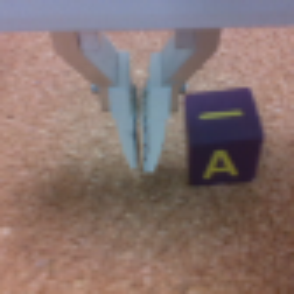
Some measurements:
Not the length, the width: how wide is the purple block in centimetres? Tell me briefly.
Measured across, the purple block comes to 3.2 cm.
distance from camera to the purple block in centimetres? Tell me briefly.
In this image, the depth of the purple block is roughly 17.0 cm.
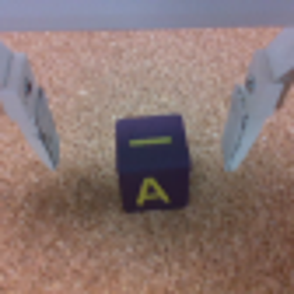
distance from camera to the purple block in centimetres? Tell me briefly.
In this image, the depth of the purple block is roughly 16.8 cm.
